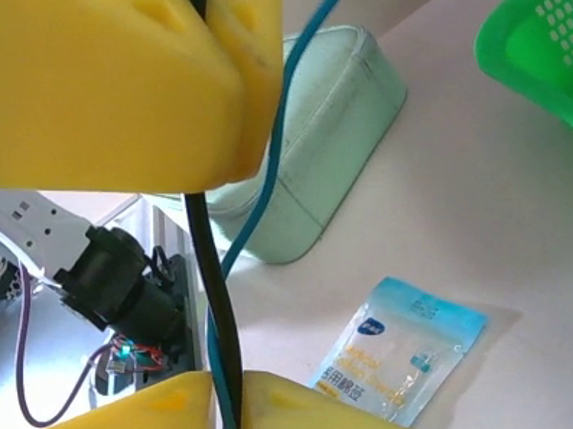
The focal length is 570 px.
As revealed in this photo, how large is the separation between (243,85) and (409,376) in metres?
0.37

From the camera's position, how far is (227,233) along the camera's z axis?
1.812 ft

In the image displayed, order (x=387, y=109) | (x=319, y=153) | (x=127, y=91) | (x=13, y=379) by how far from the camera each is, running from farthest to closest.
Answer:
(x=13, y=379) → (x=387, y=109) → (x=319, y=153) → (x=127, y=91)

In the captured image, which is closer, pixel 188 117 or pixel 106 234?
pixel 188 117

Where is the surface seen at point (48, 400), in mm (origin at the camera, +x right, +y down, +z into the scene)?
(-281, 220, 647)

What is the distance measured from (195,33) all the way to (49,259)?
1.501ft

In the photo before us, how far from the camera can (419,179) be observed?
1.744ft

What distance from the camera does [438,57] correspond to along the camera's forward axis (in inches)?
25.04

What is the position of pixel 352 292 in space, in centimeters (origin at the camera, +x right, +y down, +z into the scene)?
(5.5, 6.5, 49.1)

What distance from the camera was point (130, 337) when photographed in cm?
56.2

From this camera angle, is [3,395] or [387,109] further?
[3,395]

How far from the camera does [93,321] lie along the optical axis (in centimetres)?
50.9

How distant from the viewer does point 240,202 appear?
513mm

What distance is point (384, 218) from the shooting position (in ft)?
1.73

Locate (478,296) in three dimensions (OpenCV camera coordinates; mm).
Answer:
(135, 58, 422)

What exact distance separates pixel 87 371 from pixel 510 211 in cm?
47.0

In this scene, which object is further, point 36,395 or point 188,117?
point 36,395

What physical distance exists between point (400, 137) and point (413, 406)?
0.28 m

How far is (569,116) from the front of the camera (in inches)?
13.59

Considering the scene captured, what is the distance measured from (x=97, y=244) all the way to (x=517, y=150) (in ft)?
1.21

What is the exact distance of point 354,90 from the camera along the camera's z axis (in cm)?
55.8

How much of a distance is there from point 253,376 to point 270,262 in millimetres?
484

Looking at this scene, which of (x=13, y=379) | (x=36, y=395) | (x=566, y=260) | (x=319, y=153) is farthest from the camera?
(x=13, y=379)
